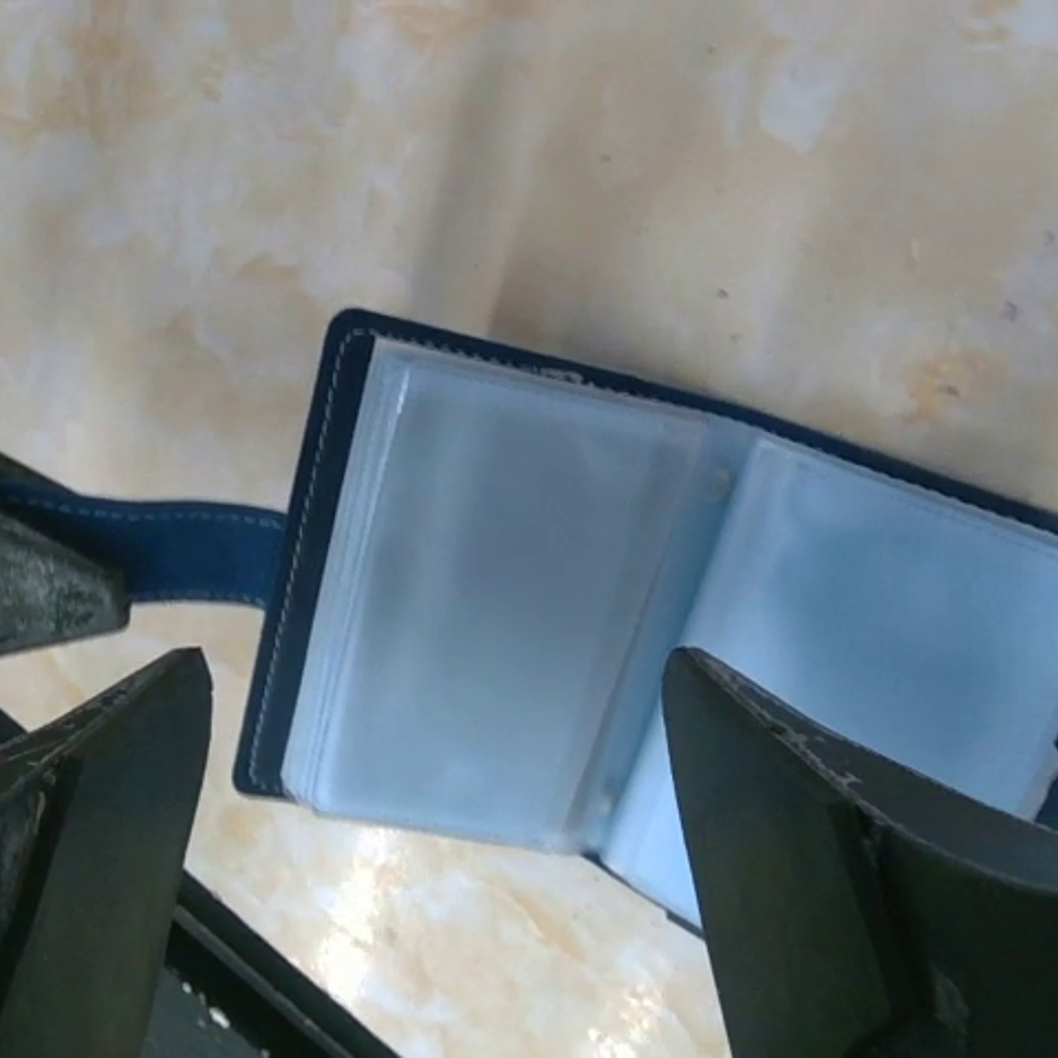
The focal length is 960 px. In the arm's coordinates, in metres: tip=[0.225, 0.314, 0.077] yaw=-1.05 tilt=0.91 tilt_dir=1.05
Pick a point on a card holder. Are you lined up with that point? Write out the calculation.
Card holder: pixel (560, 519)
Going straight down, the gripper lands at: (537, 628)
Error right in the image ≈ 0.004 m
Error up in the image ≈ 0.021 m
Image right, in the arm's axes = (cos(yaw), sin(yaw)) = (cos(-1.05), sin(-1.05)) = (0.498, -0.867)
Image up, in the arm's axes = (-sin(yaw), cos(yaw)) = (0.867, 0.498)
Move = error right · image right + error up · image up = 0.004 · (0.498, -0.867) + 0.021 · (0.867, 0.498) = (0.020, 0.007) m
New position = tip + move = (0.225, 0.314) + (0.020, 0.007) = (0.245, 0.321) m
Distance to move = √(0.020² + 0.007²) = 0.021 m
Lined up (within 0.02 m)? 0.021 ≥ 0.02, so no
